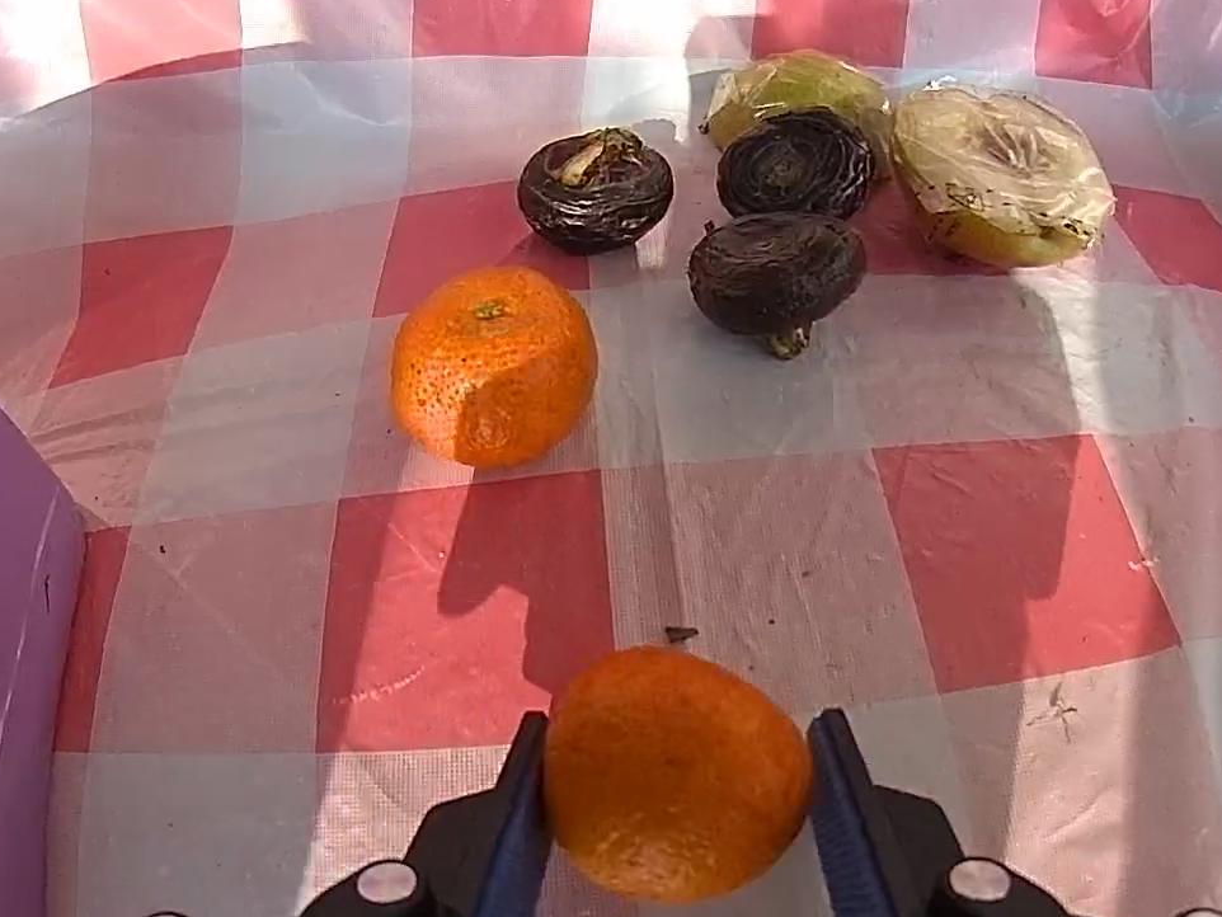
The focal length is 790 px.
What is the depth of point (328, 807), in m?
0.122
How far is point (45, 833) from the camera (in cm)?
11.1
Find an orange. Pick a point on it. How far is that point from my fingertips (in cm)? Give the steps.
Where the fingertips would meet: at (686, 749), depth ≈ 13.1 cm
Orange: at (673, 771), depth ≈ 9.4 cm
Forward = object depth - fingertip depth = 9.4 - 13.1 = -3.7 cm
Right of the fingertips ≈ -0.1 cm
Down from the fingertips ≈ -0.7 cm
Straight-line distance = √(forward² + right² + down²) = √((-3.7)² + (-0.1)² + (-0.7)²) = 3.8 cm
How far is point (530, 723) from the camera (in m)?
0.112
